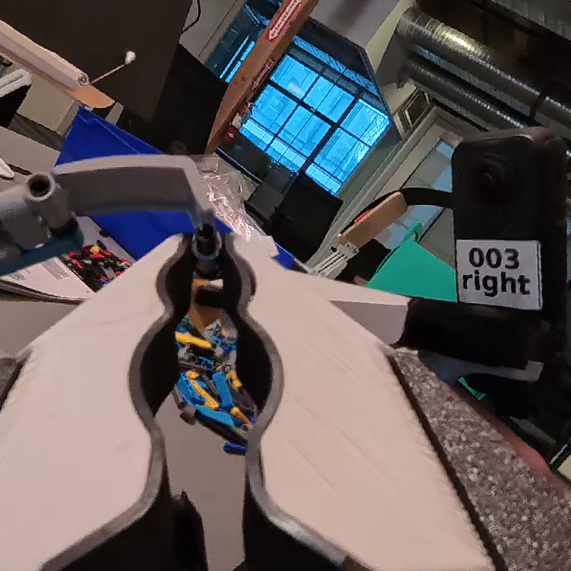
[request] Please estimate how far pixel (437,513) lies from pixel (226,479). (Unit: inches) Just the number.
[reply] 12.7
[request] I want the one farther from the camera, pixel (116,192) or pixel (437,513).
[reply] pixel (116,192)
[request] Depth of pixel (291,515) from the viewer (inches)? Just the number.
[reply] 2.8
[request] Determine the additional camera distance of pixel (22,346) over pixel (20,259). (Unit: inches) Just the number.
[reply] 8.2
